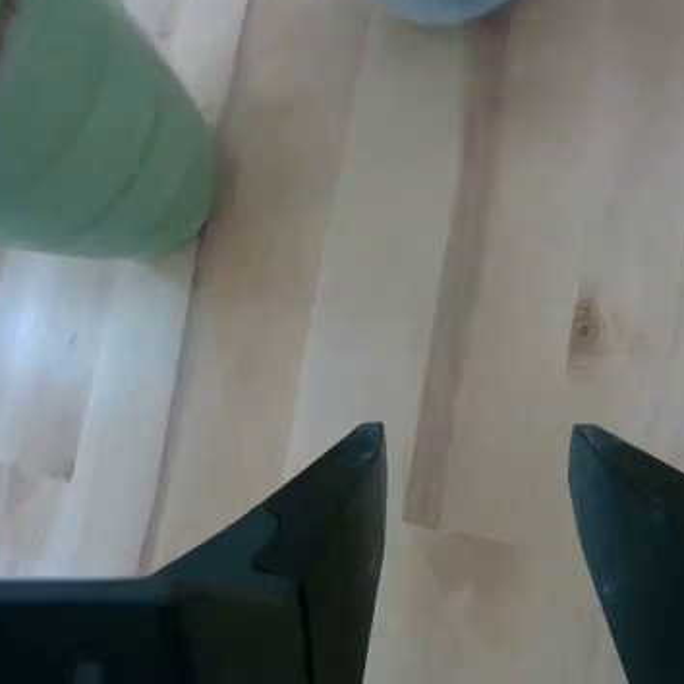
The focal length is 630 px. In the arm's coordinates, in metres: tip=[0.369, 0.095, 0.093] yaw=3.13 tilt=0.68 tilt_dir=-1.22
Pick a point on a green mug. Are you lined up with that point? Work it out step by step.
Green mug: pixel (29, 114)
Where the gripper would land if lowered vertically: (537, 483)
Error right in the picture ≈ -0.105 m
Error up in the picture ≈ 0.082 m
Picture right, in the arm's axes = (cos(yaw), sin(yaw)) = (cos(3.13), sin(3.13)) = (-1.000, 0.012)
Picture up, in the arm's axes = (-sin(yaw), cos(yaw)) = (-0.012, -1.000)
Move = error right * picture right + error up * picture up = -0.105 * (-1.000, 0.012) + 0.082 * (-0.012, -1.000) = (0.104, -0.083) m
New position = tip + move = (0.369, 0.095) + (0.104, -0.083) = (0.473, 0.012) m
Distance to move = sqrt(0.104^2 + (-0.083)^2) = 0.133 m
Lined up (within 0.02 m)? 0.133 >= 0.02, so no
